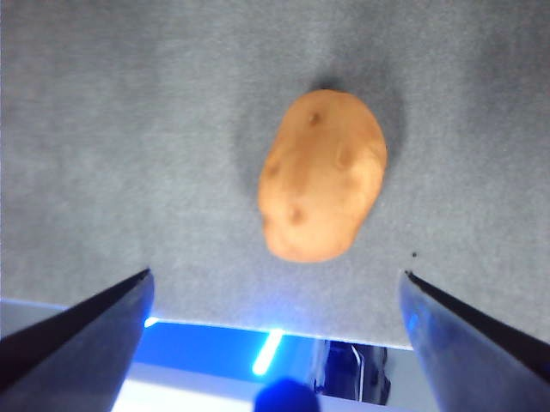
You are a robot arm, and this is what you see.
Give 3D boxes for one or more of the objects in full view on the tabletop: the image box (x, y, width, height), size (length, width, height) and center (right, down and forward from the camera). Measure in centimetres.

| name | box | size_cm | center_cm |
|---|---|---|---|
| orange potato | [258, 90, 129, 173] | [8.8, 5.8, 5.9] | [2.7, -1.6, 21.4] |

